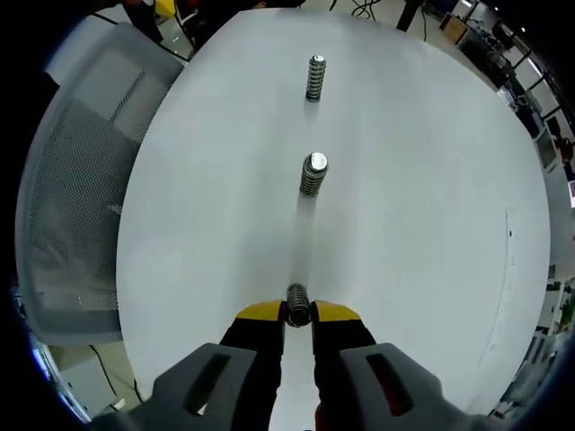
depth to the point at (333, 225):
16 centimeters
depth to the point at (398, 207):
16 centimeters
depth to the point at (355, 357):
5 centimeters
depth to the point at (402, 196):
17 centimeters
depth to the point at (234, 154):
17 centimeters
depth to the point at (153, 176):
17 centimeters
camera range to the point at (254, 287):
15 centimeters
